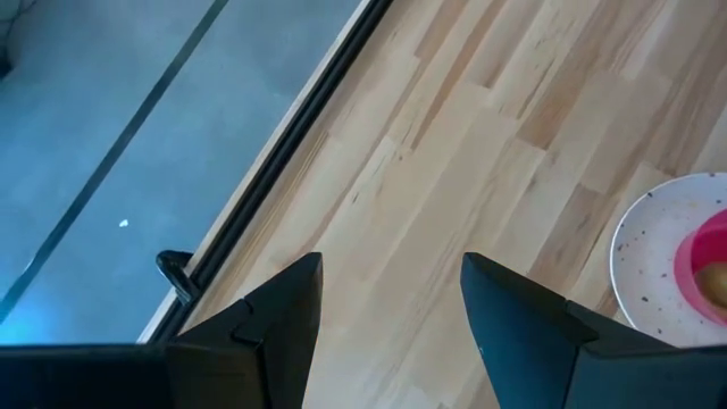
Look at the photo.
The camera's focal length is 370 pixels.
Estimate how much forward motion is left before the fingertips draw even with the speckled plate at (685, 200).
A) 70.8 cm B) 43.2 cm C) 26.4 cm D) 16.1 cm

C)

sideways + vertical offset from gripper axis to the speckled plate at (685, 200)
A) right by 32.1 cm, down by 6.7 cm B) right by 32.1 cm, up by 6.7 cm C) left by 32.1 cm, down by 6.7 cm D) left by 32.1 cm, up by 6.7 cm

A)

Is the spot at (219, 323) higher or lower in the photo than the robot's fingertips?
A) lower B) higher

A)

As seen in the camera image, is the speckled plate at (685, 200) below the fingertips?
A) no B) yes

A)

